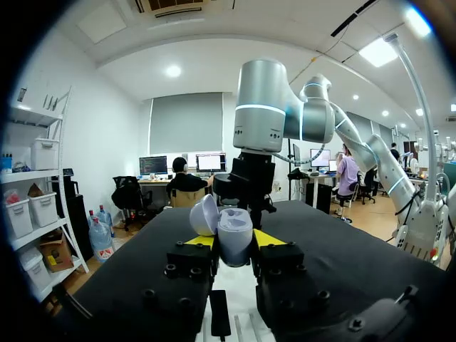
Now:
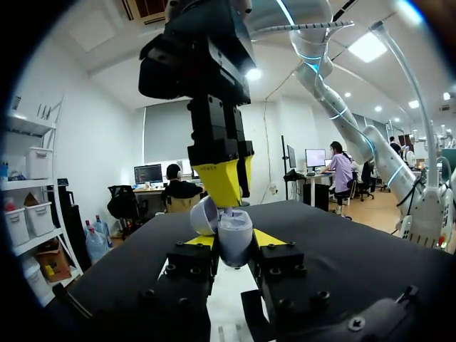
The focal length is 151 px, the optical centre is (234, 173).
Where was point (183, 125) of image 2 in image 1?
[190, 117]
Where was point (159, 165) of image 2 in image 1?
[164, 157]
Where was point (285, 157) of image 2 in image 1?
[290, 156]
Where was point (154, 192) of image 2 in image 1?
[158, 184]
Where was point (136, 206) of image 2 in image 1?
[140, 197]
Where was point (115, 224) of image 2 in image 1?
[118, 214]
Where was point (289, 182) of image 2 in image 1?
[293, 181]
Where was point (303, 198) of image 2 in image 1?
[305, 197]
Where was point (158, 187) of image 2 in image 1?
[163, 179]
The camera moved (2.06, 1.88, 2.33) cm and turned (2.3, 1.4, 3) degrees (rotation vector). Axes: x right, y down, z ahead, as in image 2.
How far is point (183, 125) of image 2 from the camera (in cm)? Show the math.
Match in image 1: (190, 117)
Lens distortion: too large to triangulate
Depth by eye ≈ 280.0 cm
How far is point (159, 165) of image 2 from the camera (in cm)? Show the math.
Match in image 1: (164, 157)
Lens distortion: too large to triangulate
Depth by eye ≈ 249.4 cm
